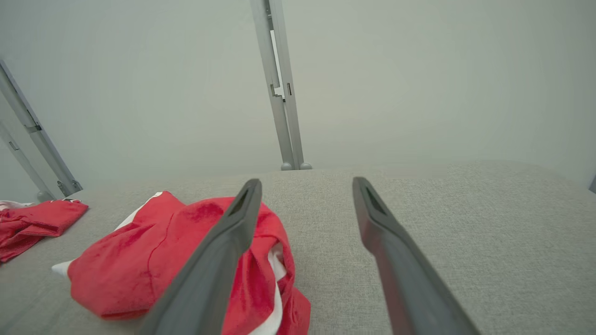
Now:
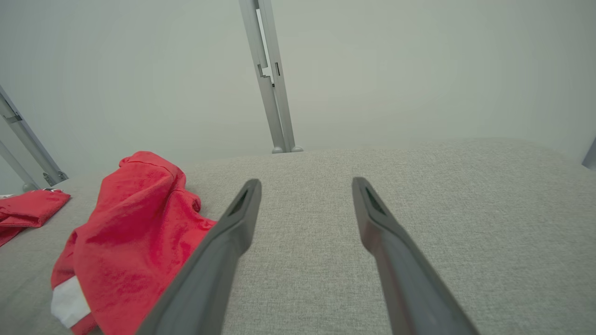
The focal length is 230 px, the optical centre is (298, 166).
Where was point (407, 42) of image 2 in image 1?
[414, 66]
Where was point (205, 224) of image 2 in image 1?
hidden
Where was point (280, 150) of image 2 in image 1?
[289, 165]
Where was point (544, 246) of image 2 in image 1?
[550, 272]
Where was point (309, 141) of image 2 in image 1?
[318, 158]
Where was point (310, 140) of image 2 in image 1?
[318, 157]
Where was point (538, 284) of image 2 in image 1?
[544, 309]
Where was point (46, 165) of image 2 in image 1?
[60, 174]
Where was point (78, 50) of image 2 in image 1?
[101, 66]
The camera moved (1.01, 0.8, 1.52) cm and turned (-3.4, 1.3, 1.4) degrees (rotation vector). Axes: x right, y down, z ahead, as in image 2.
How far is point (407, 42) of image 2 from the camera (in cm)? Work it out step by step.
Same point in image 1: (414, 66)
Lens distortion: small
With the camera's turn undone = (414, 66) rotated by (3.4, -1.3, -1.4) degrees = (408, 48)
Disparity in y = 48 - 42 = 6 px, too small to triangulate
Depth by eye: about 56.2 cm
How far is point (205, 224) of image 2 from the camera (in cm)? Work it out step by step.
Same point in image 1: hidden, so can't triangulate
Depth by eye: about 26.5 cm
